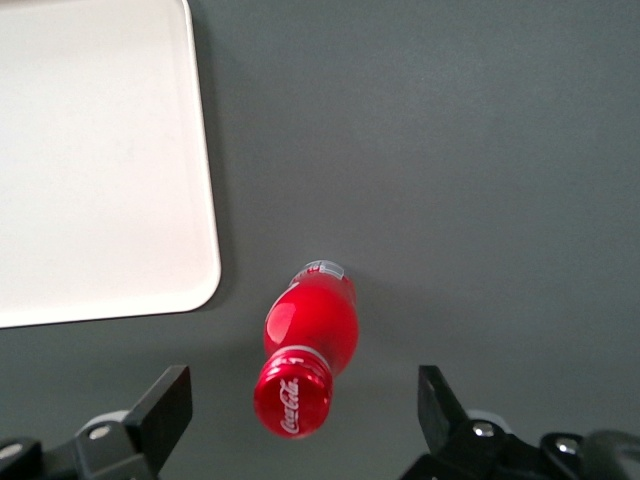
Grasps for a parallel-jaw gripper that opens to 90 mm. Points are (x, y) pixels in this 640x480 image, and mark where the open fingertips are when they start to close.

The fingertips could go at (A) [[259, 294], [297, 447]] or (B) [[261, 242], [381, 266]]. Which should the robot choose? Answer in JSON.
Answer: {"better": "A", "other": "misses"}

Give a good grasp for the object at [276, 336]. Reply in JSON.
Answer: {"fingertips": [[244, 338], [361, 361]]}

